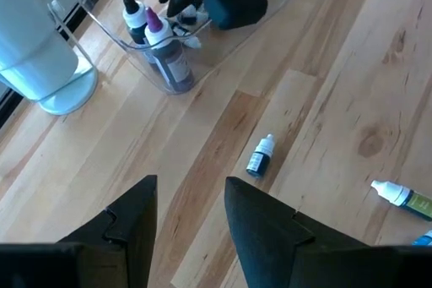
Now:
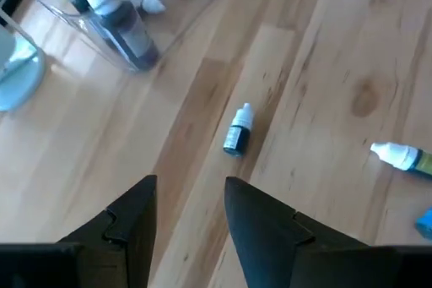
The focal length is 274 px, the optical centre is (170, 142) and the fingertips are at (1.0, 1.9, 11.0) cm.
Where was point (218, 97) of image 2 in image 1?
[245, 125]
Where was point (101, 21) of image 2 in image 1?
[153, 52]
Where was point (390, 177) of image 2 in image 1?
[386, 211]
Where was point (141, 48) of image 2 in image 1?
[181, 75]
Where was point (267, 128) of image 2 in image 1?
[285, 157]
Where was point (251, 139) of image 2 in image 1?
[270, 165]
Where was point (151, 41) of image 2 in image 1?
[189, 70]
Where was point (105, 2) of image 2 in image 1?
[162, 40]
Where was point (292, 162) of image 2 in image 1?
[303, 188]
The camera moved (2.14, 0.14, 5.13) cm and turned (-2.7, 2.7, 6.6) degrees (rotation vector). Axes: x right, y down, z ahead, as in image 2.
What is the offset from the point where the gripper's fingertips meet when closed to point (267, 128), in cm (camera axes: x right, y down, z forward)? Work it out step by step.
In image 1: (285, 157)
Lens distortion: small
Corrected for the turn = (285, 157) rotated by (2.7, -2.7, -6.6) degrees = (270, 132)
Shift in y = 132 - 128 = 4 px, too small to triangulate
Depth ≈ 24.9 cm
Right of the camera = (x - centre x) × depth / focal length = (267 - 170) × 24.9 / 274 = 8.8 cm
Down from the camera = (y - centre y) × depth / focal length = (128 - 142) × 24.9 / 274 = -1.3 cm
Offset = (right, down, depth) - fingertips = (8.8, -1.3, 24.9) - (1.0, 1.9, 11.0) = (7.8, -3.2, 13.9) cm
Is that point where the fingertips would close? no
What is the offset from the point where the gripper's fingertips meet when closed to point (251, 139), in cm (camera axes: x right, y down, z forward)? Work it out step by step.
In image 1: (270, 165)
Lens distortion: small
Corrected for the turn = (270, 165) rotated by (2.7, -2.7, -6.6) degrees = (257, 141)
Shift in x = 257 - 251 = 6 px, too small to triangulate
Depth ≈ 25.0 cm
Right of the camera = (x - centre x) × depth / focal length = (251 - 170) × 25.0 / 274 = 7.4 cm
Down from the camera = (y - centre y) × depth / focal length = (139 - 142) × 25.0 / 274 = -0.3 cm
Offset = (right, down, depth) - fingertips = (7.4, -0.3, 25.0) - (1.0, 1.9, 11.0) = (6.4, -2.2, 14.0) cm
Is that point where the fingertips would close? no
